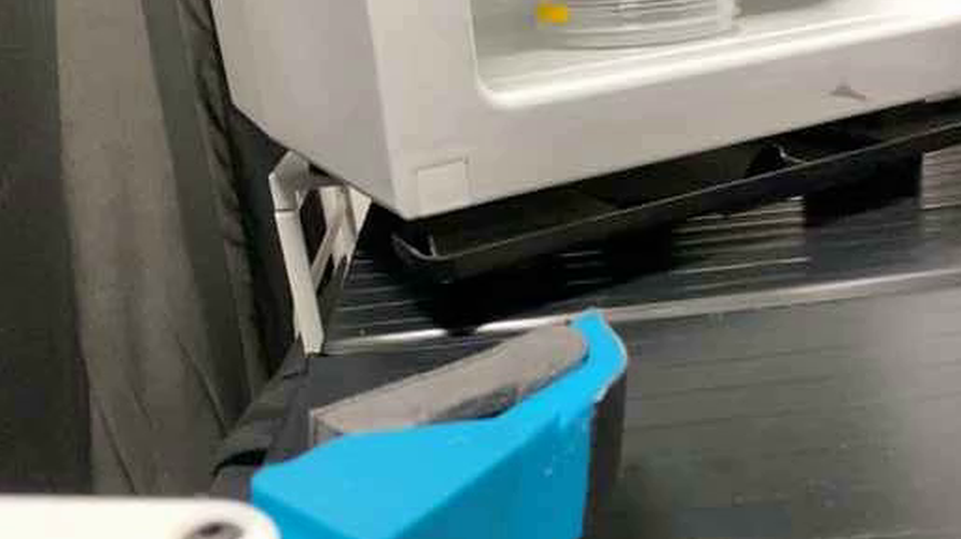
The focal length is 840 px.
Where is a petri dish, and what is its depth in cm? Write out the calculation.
Position in the image: (665, 10)
Endpoints: (536, 23), (736, 6)
Apparent size = √((736 - 536)² + (23 - 6)²) = 201 px
Physical size ≈ 9.2 cm
Distance = focal length × physical size / apparent size = 840 × 9.2 / 201 = 38.4 cm
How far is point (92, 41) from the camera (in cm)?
69.4
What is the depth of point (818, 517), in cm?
18.1
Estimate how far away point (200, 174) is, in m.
0.737
